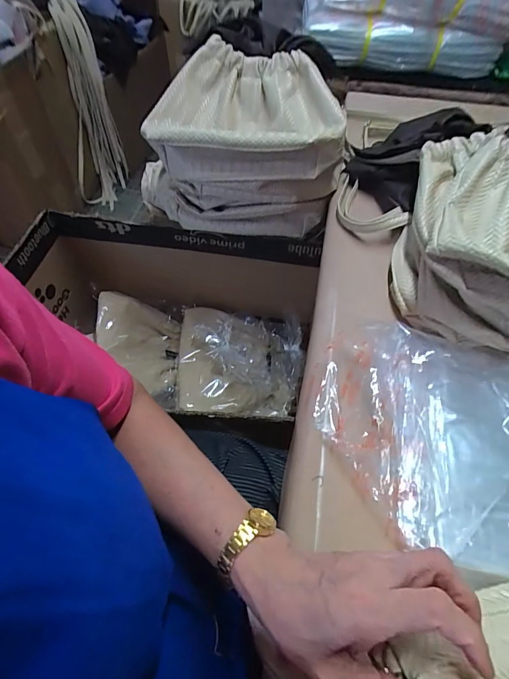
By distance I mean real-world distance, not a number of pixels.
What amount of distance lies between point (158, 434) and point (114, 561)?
0.139 meters

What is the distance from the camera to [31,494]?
0.590 feet

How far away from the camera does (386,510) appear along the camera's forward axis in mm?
357

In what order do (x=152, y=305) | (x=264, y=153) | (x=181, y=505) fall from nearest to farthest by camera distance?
(x=181, y=505)
(x=264, y=153)
(x=152, y=305)

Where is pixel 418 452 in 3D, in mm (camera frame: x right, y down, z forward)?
(170, 117, 388)

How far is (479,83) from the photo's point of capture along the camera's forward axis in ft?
3.396

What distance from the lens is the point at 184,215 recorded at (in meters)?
0.768

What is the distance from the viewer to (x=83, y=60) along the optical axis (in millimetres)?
1626

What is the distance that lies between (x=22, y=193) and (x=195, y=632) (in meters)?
1.579

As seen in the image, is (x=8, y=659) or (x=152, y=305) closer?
(x=8, y=659)

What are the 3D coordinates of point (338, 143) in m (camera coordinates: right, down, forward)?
(0.122, -0.283, 0.542)

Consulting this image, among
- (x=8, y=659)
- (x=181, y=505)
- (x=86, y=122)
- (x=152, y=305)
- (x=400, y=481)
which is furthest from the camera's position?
(x=86, y=122)

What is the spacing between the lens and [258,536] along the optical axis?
28.5 centimetres

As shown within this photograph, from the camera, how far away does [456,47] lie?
98.6 centimetres

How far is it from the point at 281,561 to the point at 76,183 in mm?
1876

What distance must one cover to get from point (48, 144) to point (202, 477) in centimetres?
167.7

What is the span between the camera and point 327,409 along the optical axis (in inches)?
16.17

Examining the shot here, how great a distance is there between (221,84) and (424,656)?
78.8 centimetres

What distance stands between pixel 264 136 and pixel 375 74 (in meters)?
0.709

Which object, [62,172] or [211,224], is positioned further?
[62,172]

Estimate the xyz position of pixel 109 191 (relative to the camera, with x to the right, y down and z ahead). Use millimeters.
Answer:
(-765, -775, 1974)

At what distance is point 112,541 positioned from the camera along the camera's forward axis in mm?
229

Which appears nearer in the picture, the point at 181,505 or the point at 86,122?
the point at 181,505
